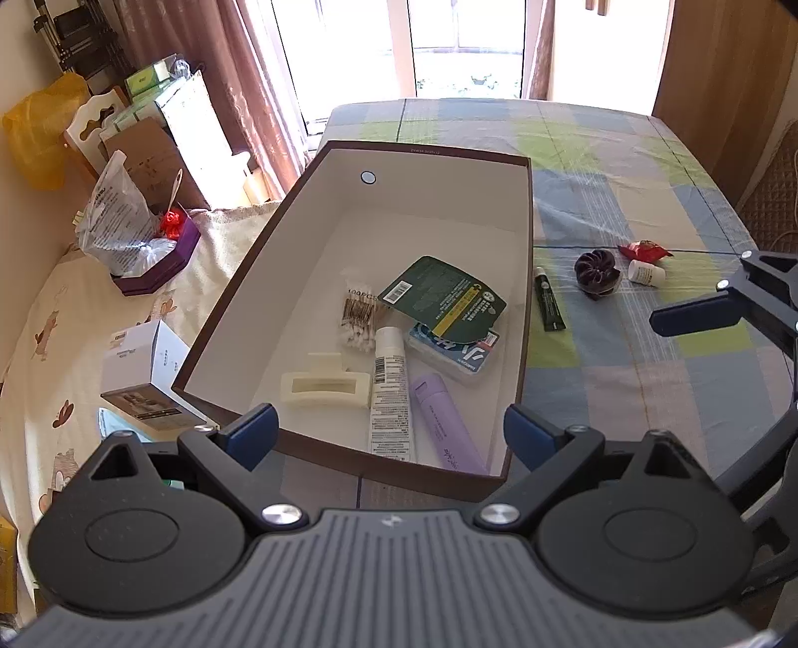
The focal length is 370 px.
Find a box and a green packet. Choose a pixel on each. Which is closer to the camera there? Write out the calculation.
Box: at (145, 356), depth ≈ 52.7 cm
Green packet: at (433, 291), depth ≈ 38.3 cm
Depths: 38.3 < 52.7
Closer: green packet
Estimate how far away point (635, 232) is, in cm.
45.6
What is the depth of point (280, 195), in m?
1.681
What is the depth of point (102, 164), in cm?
88.6
